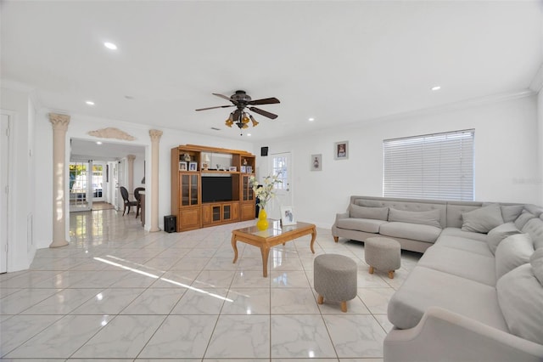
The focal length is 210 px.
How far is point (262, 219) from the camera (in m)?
3.184
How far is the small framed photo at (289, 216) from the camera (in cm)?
351.4
